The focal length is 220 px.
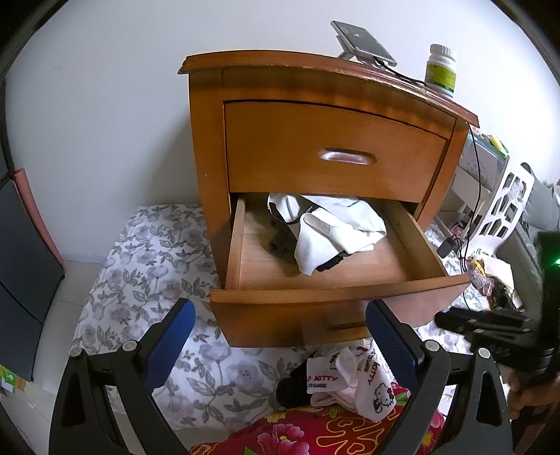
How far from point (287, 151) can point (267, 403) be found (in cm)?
45.0

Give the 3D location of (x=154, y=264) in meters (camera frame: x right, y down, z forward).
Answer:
(-0.363, 0.071, 0.549)

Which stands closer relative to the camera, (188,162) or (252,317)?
(252,317)

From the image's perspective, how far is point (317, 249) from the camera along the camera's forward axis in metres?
0.319

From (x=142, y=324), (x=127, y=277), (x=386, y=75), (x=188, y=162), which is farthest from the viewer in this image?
(x=188, y=162)

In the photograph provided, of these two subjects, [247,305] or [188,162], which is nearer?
[247,305]

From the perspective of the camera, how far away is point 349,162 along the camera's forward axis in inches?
12.31

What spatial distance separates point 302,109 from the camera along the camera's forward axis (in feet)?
0.823

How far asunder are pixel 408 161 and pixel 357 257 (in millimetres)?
203

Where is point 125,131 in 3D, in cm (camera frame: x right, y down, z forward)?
(-54.2, -38.5, 53.9)

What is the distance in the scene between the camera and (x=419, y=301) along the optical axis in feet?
0.797

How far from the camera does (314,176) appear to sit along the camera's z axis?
1.080 feet

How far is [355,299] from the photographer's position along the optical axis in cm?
21.6

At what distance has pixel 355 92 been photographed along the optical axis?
0.229 meters

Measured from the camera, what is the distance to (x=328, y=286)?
0.343m

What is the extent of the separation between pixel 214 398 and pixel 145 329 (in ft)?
0.757

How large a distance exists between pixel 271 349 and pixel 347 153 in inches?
15.90

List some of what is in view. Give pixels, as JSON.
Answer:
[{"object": "pill bottle", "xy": [441, 72]}, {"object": "stand", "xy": [364, 44]}]
